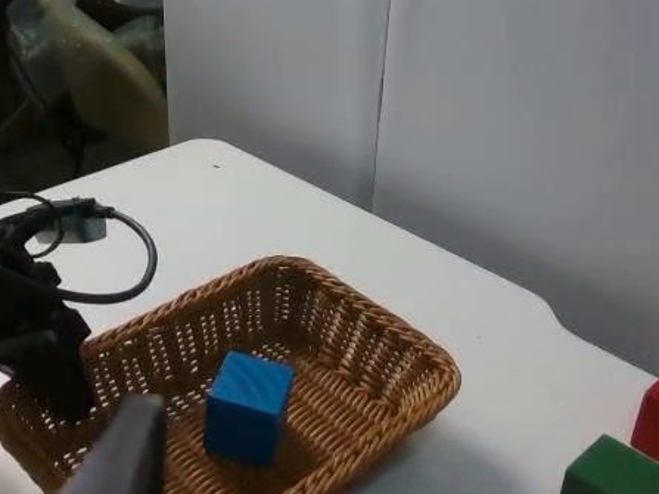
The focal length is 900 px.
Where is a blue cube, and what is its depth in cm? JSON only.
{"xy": [246, 403], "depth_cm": 60.9}
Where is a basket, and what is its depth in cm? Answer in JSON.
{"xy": [379, 348], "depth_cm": 68.7}
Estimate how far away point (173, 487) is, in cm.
61.8
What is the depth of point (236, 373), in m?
0.638
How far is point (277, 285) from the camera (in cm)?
75.0
